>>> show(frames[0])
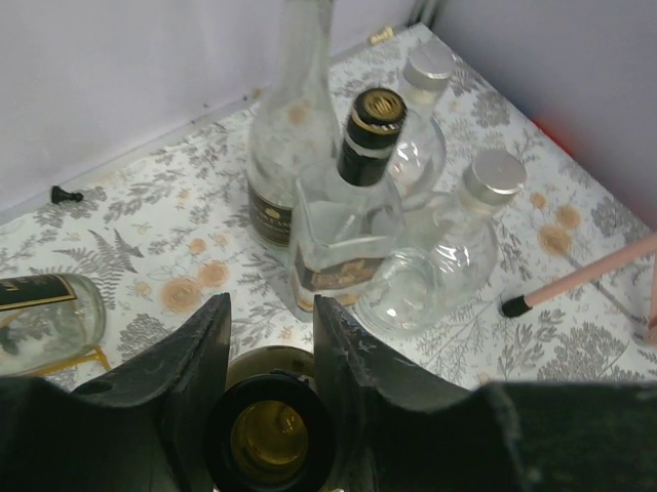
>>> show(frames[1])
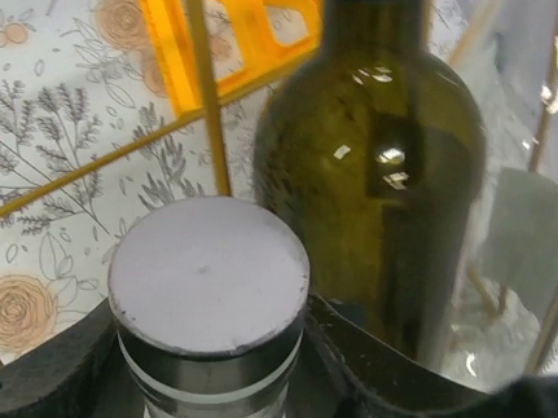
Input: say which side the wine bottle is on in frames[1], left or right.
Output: right
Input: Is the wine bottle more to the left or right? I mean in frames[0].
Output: left
